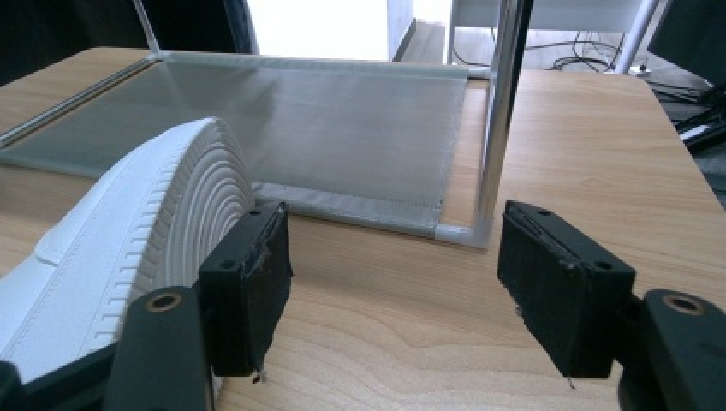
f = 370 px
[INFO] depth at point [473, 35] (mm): 2151
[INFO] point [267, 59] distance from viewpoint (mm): 505
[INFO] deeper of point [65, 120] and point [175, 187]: point [65, 120]
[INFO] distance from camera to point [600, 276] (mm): 66
